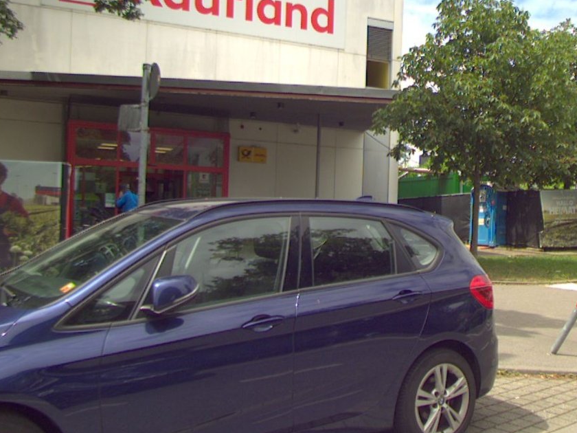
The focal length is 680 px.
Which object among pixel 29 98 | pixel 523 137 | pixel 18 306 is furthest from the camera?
pixel 29 98

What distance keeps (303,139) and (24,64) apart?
381 inches

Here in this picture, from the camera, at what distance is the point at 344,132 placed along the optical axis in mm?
26150

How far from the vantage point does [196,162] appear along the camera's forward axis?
26268 mm

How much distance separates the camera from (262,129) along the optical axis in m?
25.0

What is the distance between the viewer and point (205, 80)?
19825 millimetres

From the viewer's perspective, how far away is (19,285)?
3563 mm

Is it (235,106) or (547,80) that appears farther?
(235,106)

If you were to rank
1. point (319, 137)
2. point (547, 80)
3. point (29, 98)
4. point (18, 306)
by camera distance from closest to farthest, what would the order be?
1. point (18, 306)
2. point (547, 80)
3. point (29, 98)
4. point (319, 137)

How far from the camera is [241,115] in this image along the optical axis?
24488 millimetres

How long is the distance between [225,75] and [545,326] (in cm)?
1798

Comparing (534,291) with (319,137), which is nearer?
(534,291)

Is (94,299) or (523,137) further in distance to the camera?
(523,137)

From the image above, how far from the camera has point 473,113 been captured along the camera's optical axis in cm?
1743

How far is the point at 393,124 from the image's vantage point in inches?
633

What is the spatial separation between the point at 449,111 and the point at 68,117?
13.3 metres

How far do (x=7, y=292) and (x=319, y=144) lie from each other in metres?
22.6

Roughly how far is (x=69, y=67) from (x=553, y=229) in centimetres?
1658

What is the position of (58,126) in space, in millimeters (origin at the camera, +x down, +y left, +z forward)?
(-2790, 7342, 22532)

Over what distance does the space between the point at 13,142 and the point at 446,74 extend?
1377 cm

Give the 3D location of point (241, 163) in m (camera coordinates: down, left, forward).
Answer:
(-1.83, 1.66, 24.72)

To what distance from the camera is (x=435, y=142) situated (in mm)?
17736

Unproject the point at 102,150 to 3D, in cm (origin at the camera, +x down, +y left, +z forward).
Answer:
(-237, 690, 2612)
